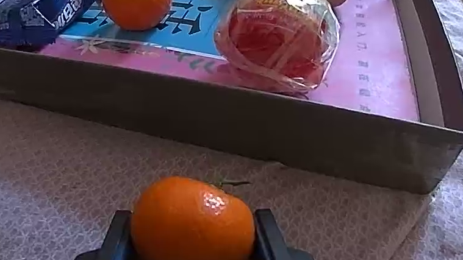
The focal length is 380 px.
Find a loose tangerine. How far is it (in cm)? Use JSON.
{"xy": [193, 228], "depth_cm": 9.9}
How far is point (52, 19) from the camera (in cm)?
20.9
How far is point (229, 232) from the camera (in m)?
0.099
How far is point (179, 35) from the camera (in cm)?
21.2
